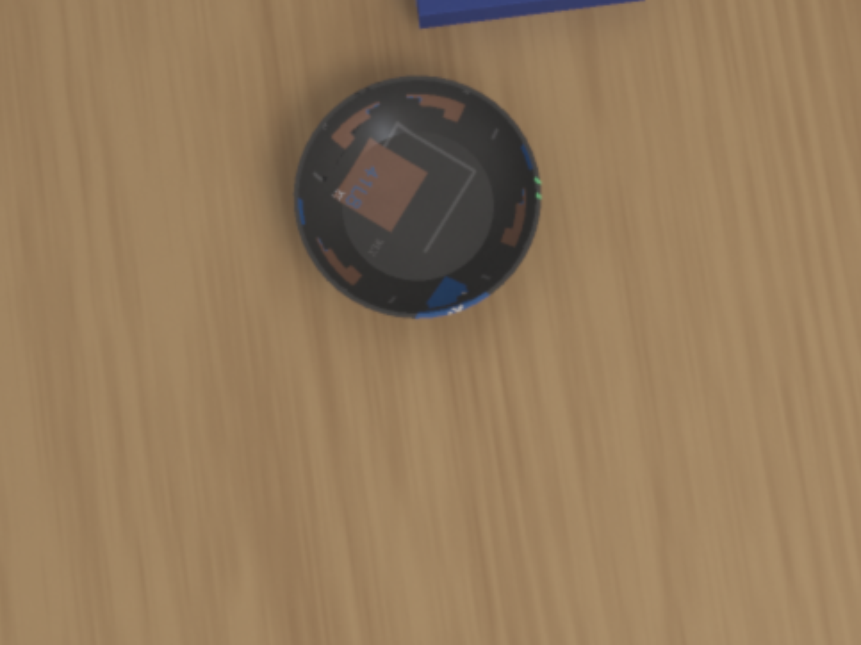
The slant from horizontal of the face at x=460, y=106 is 52 deg.
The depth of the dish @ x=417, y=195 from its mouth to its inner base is 1.8 cm.
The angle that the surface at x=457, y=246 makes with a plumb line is 90 deg.
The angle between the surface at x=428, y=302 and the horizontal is 52 deg.
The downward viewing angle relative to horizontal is 82 deg.
